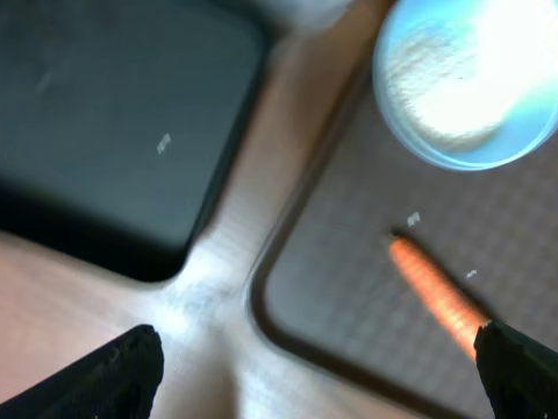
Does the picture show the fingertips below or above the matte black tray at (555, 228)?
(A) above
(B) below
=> B
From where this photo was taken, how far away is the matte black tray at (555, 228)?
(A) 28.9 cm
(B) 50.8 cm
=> A
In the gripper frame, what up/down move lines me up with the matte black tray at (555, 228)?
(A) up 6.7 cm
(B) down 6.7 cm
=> B
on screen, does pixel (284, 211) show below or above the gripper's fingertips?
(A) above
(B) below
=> A
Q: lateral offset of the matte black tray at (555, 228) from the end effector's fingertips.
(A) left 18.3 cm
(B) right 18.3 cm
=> B
